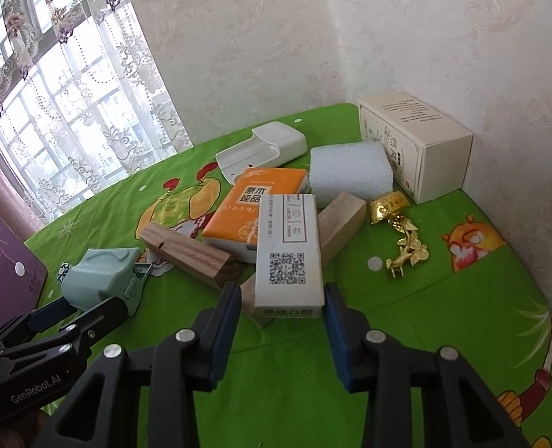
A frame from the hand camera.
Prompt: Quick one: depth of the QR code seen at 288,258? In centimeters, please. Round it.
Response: 12 cm.

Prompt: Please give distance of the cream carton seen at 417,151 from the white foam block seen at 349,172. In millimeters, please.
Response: 50 mm.

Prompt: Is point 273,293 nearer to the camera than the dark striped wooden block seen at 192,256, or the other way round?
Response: Point 273,293.

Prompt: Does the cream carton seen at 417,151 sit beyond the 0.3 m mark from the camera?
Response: No.

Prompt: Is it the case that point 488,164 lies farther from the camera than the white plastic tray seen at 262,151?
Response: No.

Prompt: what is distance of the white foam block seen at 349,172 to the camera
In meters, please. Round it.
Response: 0.17 m.

